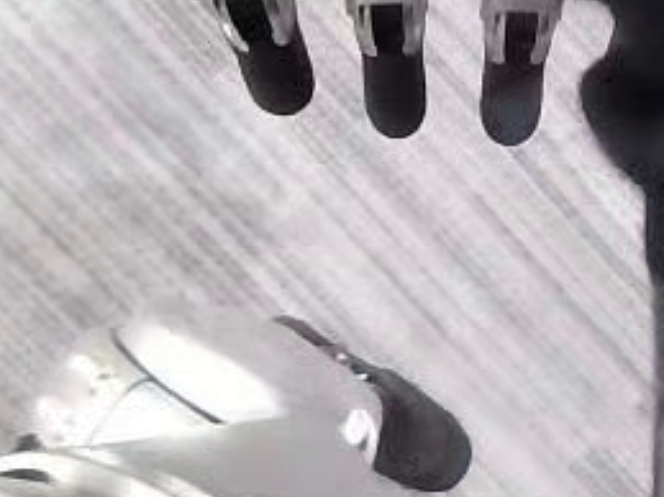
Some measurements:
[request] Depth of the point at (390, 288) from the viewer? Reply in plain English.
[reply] Depth: 58.3 cm.
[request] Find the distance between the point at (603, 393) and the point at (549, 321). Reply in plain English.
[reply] approx 7.2 cm
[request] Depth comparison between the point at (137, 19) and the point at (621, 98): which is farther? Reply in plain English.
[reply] Farther: the point at (137, 19)
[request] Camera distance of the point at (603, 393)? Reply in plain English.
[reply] Approximately 57.8 cm.
